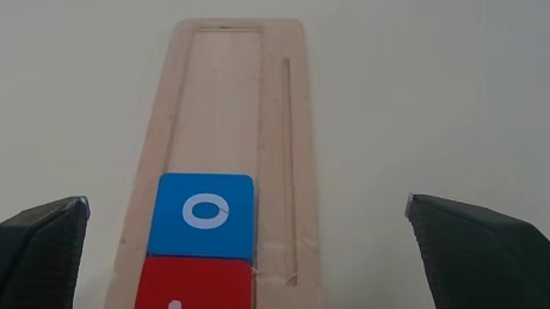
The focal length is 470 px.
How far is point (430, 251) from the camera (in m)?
0.09
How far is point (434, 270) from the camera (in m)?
0.09
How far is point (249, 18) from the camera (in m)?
0.23
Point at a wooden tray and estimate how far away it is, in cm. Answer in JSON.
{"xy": [230, 107], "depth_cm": 18.1}
